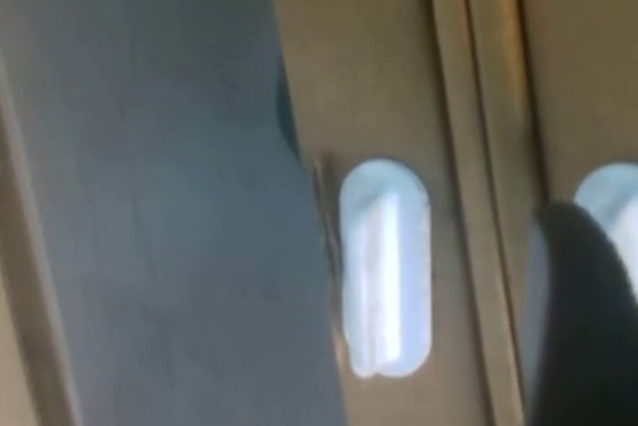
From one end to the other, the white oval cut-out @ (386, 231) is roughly 3.7 cm.
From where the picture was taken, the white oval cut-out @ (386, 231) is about 16.9 cm away.
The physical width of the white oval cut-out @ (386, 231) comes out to 1.5 cm.
